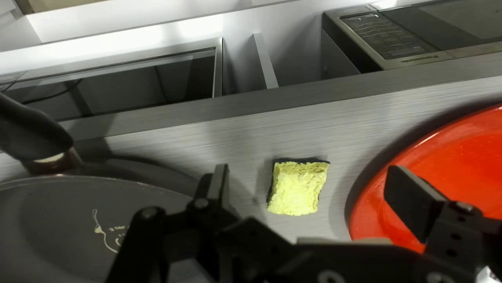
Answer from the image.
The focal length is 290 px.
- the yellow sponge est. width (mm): 50
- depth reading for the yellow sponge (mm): 281
